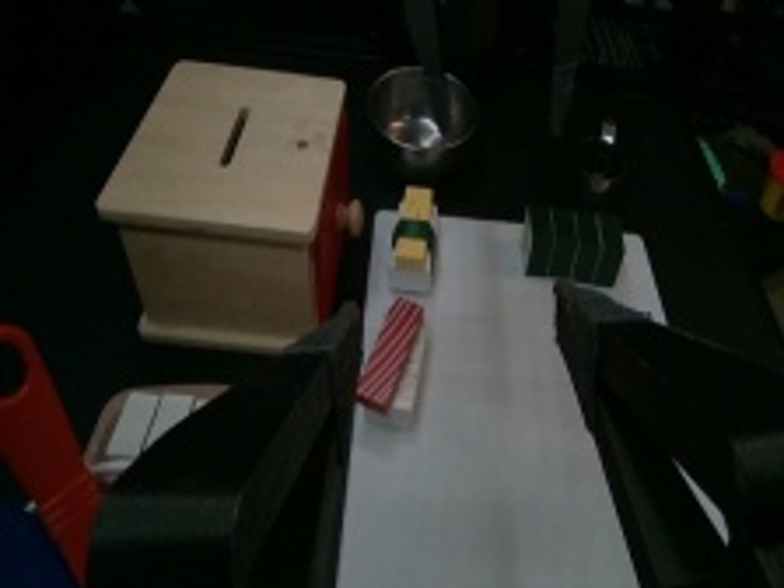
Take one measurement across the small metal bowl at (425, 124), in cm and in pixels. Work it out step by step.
Real size ≈ 10.8 cm
Edges: (372, 122), (474, 122)
Apparent size = 474 − 372 = 102 px
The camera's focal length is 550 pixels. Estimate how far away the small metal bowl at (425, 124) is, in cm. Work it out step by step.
Depth = focal length × real size / apparent size = 550 × 10.8 / 102 = 58.2 cm
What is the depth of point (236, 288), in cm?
39.6
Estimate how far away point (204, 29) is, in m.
0.677
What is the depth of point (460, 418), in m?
0.408
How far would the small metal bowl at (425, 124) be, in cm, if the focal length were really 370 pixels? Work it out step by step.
Depth = focal length × real size / apparent size = 370 × 10.8 / 102 = 39.2 cm
